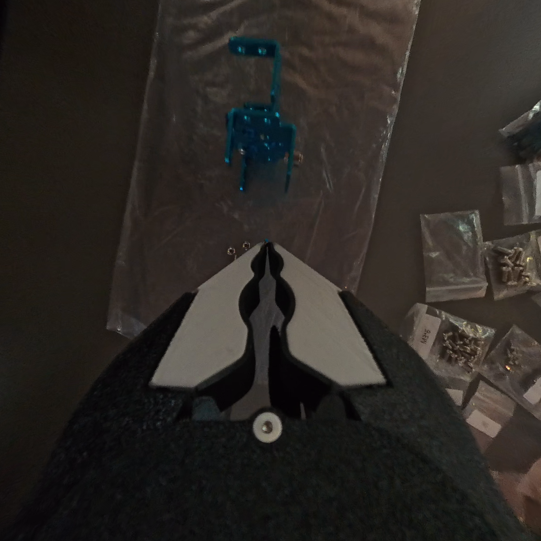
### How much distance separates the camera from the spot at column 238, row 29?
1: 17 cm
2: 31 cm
1

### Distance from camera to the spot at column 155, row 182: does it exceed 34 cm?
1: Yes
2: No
2

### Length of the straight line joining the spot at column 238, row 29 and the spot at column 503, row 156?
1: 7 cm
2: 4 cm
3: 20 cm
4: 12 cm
3

